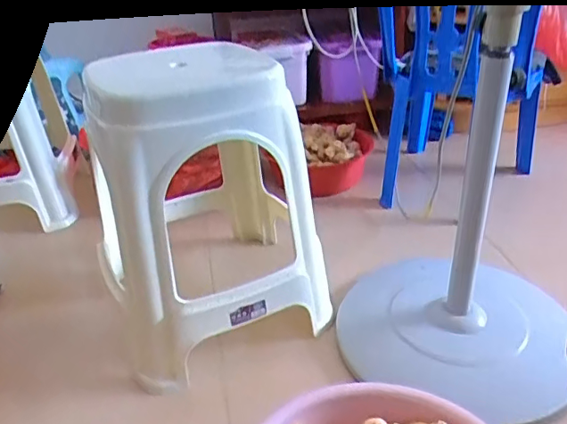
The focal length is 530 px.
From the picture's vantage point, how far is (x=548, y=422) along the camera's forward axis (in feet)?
2.35

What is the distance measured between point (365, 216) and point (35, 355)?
72.4 centimetres

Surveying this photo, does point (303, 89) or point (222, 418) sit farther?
point (303, 89)

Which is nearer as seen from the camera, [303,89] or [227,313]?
[227,313]

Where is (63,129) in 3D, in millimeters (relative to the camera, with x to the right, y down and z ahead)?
(-607, -228, 1461)

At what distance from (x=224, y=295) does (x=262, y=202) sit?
0.34 meters

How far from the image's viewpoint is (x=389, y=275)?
103.0cm

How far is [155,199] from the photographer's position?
0.71 m

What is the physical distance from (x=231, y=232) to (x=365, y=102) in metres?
0.53

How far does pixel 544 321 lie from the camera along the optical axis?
87.0 cm

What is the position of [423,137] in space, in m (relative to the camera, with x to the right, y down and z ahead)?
(0.407, -0.217, 1.542)

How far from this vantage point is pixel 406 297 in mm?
1075

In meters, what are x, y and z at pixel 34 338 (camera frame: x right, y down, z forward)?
(-0.467, 0.238, 0.991)

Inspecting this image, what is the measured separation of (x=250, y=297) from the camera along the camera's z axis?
2.609 ft

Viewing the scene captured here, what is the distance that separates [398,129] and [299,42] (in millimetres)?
397

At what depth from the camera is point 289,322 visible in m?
0.91

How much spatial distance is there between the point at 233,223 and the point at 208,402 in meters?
0.44

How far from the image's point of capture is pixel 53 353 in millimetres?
945

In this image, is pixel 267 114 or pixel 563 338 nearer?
pixel 267 114

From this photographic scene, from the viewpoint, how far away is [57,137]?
58.03 inches

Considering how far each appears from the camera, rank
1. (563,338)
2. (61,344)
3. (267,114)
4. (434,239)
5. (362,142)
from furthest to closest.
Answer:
1. (362,142)
2. (434,239)
3. (61,344)
4. (563,338)
5. (267,114)

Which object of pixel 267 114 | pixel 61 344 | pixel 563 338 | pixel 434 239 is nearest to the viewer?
pixel 267 114

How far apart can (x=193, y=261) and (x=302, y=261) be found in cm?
35.1
